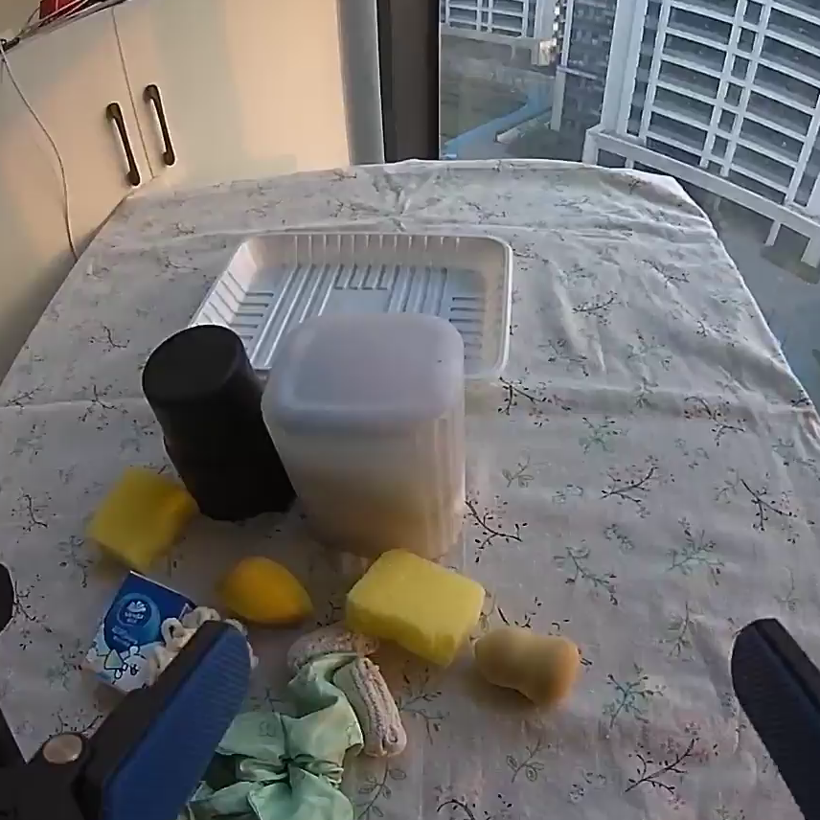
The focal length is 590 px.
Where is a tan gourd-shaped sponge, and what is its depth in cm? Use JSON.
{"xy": [542, 668], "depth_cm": 30.3}
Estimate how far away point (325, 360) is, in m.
0.311
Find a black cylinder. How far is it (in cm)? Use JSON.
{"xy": [201, 386], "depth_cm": 30.9}
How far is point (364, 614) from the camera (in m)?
0.312
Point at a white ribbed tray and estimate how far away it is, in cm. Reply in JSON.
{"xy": [276, 283], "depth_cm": 54.0}
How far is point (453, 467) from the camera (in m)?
0.330
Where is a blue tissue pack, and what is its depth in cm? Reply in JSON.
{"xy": [143, 603], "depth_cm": 31.7}
